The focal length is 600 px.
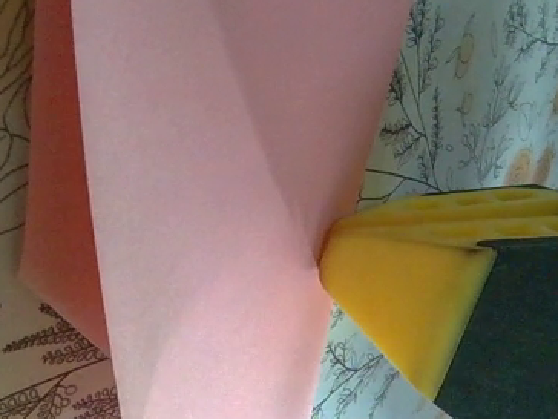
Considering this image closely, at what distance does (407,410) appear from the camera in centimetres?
25.3

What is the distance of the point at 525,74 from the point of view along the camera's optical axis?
0.245m

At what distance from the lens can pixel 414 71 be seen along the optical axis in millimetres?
168

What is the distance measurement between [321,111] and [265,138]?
19 mm

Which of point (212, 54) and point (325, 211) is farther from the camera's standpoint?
point (325, 211)

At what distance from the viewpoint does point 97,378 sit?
0.338ft

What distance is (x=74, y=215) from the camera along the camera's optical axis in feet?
0.294

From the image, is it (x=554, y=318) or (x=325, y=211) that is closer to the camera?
(x=554, y=318)

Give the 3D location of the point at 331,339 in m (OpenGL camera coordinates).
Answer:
(0.015, -0.038, -0.175)

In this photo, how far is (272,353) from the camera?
14.6 cm

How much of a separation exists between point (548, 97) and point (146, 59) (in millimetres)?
236

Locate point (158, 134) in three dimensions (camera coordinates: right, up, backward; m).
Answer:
(-0.020, 0.012, -0.098)

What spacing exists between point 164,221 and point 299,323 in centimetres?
6.1

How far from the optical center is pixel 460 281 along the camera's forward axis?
0.404 feet

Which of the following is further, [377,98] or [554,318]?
[377,98]

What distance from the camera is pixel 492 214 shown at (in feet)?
0.500

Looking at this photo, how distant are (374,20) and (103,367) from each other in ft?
0.322
